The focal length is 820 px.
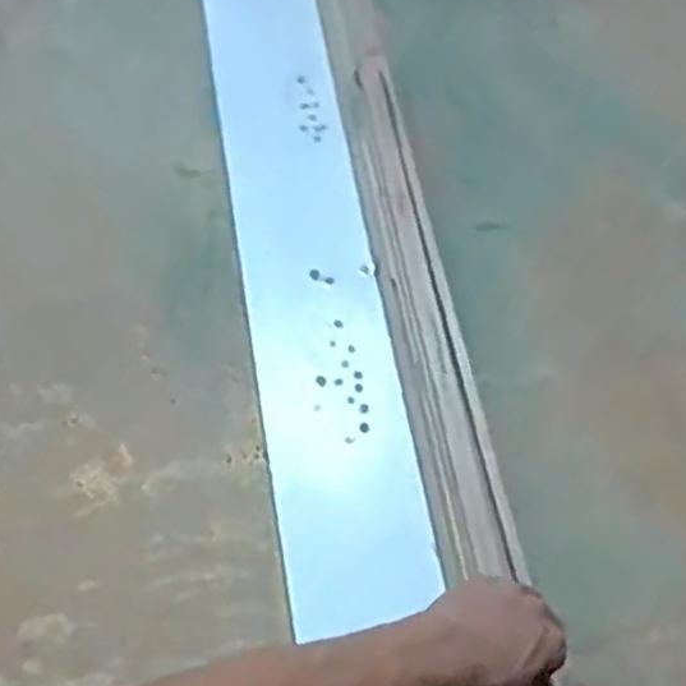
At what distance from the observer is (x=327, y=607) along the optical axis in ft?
2.04

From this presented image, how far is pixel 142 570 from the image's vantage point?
2.126ft

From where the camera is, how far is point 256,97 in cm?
87.6

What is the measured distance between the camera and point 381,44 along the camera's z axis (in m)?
0.92

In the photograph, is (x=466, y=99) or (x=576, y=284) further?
(x=466, y=99)

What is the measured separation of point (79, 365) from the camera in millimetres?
746

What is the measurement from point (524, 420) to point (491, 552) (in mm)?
124

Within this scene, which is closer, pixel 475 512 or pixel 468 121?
pixel 475 512

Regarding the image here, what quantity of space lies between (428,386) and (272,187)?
0.26m

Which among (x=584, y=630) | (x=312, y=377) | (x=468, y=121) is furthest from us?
(x=468, y=121)

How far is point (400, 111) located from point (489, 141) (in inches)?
3.75

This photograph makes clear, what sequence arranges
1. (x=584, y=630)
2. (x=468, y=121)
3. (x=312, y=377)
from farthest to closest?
(x=468, y=121) > (x=312, y=377) > (x=584, y=630)

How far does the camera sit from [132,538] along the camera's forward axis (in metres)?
0.66

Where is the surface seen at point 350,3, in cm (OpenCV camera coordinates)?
(0.3, -36.4, 95.3)

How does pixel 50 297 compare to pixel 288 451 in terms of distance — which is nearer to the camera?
pixel 288 451

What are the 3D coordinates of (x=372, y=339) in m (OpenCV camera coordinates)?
(0.024, -0.001, 0.751)

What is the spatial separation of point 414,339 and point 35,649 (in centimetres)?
42.0

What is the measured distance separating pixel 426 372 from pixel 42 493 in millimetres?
354

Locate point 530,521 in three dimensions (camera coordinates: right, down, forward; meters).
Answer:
(0.155, 0.152, 0.692)

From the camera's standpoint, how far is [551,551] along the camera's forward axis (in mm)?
682

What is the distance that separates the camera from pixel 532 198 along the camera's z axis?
0.84m

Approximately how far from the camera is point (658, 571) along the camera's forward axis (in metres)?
0.68

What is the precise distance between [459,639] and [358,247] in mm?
403
